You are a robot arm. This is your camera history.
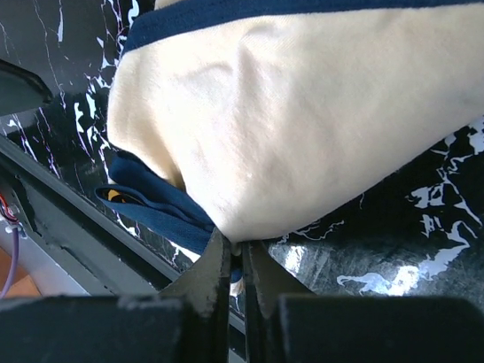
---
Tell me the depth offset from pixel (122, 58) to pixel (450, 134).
-1.1 inches

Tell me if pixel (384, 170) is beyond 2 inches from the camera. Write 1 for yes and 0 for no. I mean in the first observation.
1

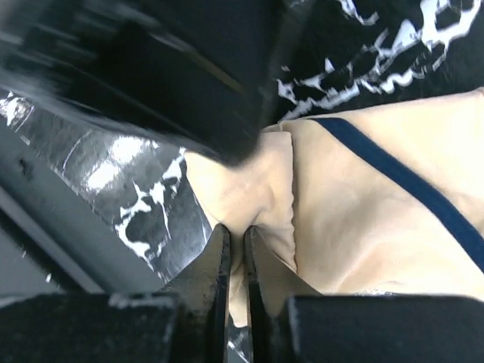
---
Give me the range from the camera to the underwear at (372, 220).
5.5 inches

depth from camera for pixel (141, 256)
6.7 inches

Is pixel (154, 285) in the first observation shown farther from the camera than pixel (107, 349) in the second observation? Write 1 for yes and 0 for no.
1

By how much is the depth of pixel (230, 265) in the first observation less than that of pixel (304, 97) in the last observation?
1.7 inches

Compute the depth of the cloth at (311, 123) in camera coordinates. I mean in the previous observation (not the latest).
3.5 inches

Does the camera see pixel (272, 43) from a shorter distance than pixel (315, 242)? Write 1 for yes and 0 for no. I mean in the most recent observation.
1

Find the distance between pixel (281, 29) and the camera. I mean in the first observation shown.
3.3 inches

